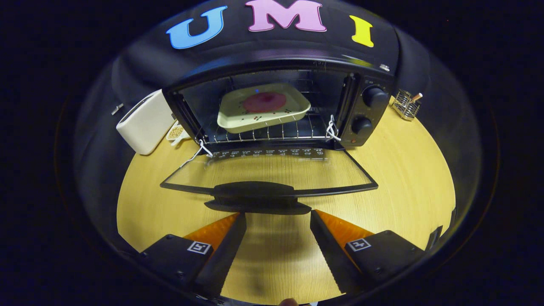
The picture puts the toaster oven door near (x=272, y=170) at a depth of 25.1 cm.
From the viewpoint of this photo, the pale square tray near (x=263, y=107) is 23.9 cm away.
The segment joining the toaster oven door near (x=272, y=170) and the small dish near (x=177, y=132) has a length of 31.2 cm.
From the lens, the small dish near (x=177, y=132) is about 32.9 cm away.
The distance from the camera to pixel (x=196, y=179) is 25.3 cm.
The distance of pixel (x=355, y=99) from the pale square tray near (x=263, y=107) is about 15.8 cm.
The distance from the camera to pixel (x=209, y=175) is 25.6 cm.
